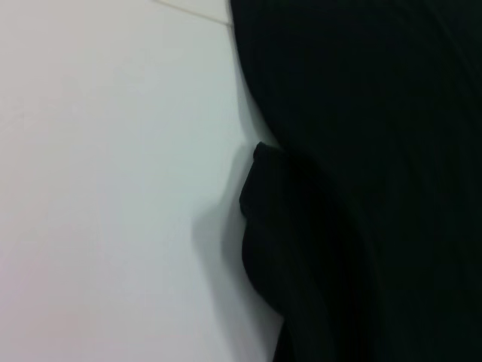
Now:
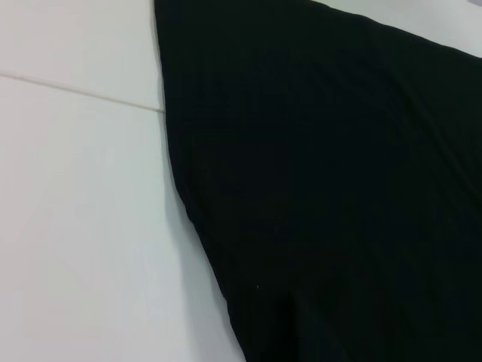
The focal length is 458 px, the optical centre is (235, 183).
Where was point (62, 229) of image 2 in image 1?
[166, 117]
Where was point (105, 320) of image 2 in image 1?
[208, 188]
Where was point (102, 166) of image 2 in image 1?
[189, 69]
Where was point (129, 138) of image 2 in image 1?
[207, 47]
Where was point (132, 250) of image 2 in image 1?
[221, 139]
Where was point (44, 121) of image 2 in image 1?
[139, 27]
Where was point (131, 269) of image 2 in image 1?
[222, 153]
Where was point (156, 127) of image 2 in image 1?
[228, 40]
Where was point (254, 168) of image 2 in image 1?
[313, 82]
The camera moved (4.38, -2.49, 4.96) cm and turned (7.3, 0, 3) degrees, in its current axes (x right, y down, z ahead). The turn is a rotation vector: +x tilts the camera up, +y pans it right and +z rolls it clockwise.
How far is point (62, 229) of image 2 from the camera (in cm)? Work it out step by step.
In image 1: (166, 117)
Lens distortion: small
With the camera's turn undone = (166, 117) rotated by (-7.3, 0, -3) degrees = (165, 179)
Parallax in x = 165 - 62 = 103 px
Pixels from centre = 165 - 235 = -70 px
Depth = (focal length * move right - pixels from centre * move ahead) / parallax = (458 * 4.38 - (-70) * 4.96) / 103 = (2006.04 - (-347.2)) / 103 = 2353.24 / 103 = 22.8 cm
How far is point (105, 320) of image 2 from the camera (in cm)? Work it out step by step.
In image 1: (208, 188)
Lens distortion: small
With the camera's turn undone = (208, 188) rotated by (-7.3, 0, -3) degrees = (210, 248)
Parallax in x = 210 - 105 = 105 px
Pixels from centre = 210 - 235 = -25 px
Depth = (focal length * move right - pixels from centre * move ahead) / parallax = (458 * 4.38 - (-25) * 4.96) / 105 = (2006.04 - (-124)) / 105 = 2130.04 / 105 = 20.3 cm
